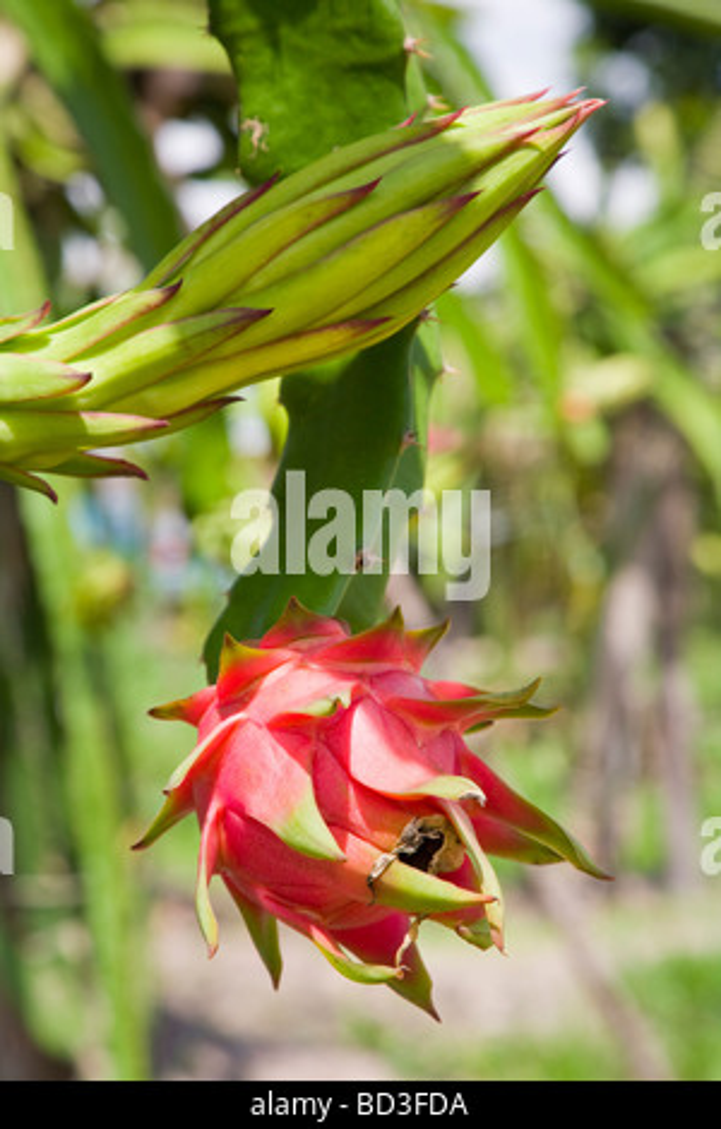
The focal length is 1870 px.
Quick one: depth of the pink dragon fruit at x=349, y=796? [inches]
18.2 in.
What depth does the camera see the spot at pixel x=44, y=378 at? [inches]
19.5 in.
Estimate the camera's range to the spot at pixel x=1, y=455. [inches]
19.6 in.
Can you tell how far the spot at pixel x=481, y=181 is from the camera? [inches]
19.2 in.
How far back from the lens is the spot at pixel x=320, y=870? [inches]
18.0 in.
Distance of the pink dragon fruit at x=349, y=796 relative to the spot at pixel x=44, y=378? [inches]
5.4 in.
